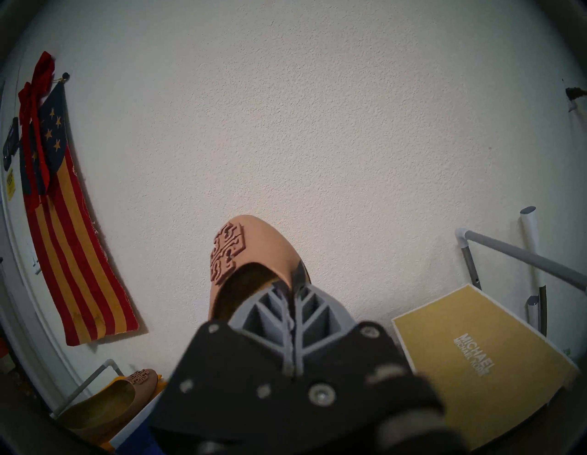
Okay, the gold box at pixel column 475, row 358 versus the point at column 285, row 287: which one's closer to the camera? Answer in a sentence.
Out of the gold box at pixel column 475, row 358 and the point at column 285, row 287, closest to the camera is the point at column 285, row 287.
